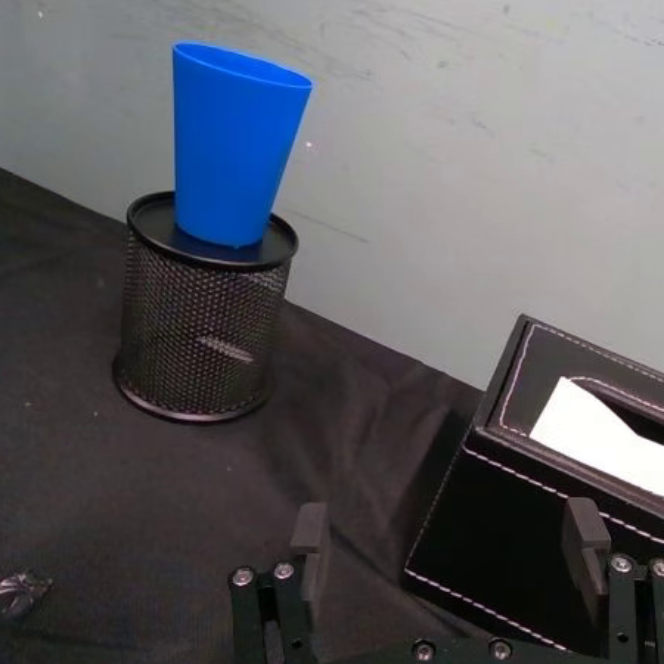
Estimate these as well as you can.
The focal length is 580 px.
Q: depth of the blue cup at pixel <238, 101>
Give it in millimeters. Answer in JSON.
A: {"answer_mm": 242}
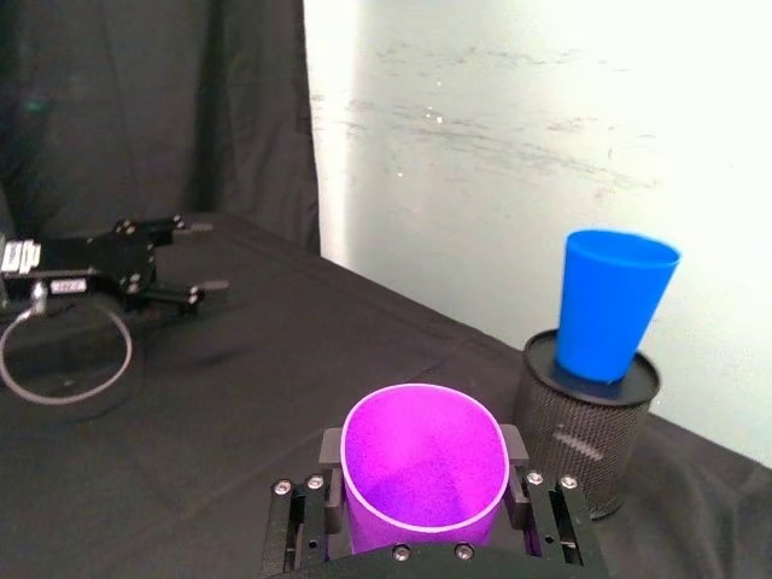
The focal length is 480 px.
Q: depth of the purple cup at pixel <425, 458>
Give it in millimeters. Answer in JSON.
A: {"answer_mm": 169}
